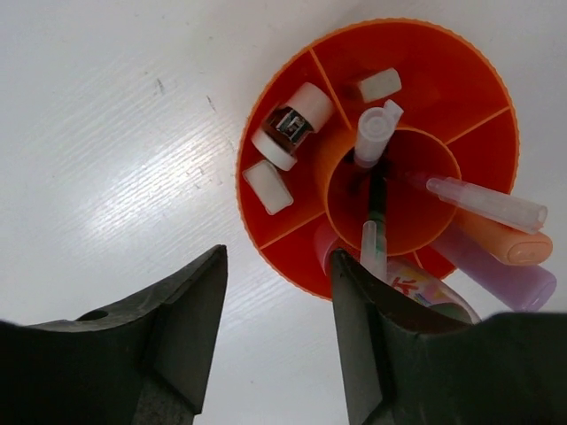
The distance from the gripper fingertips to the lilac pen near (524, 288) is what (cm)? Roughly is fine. 11 centimeters
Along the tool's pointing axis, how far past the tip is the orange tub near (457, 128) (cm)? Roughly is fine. 7 centimeters
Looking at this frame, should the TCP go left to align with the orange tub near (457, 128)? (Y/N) N
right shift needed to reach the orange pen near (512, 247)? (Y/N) Y
